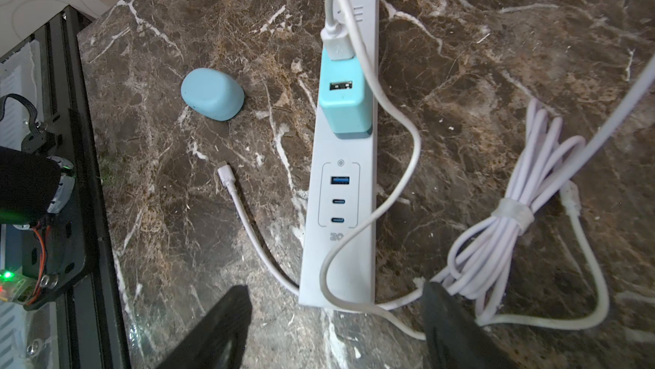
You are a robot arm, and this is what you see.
I need to move sideways to line up with the white power strip at pixel 342,157, and the move is 0.4 cm to the right.
The range from the camera to the white power strip at pixel 342,157 is 17.0 cm.
According to the wrist camera, the white power strip at pixel 342,157 sits relative to the claw's center line at 1.0 cm up.
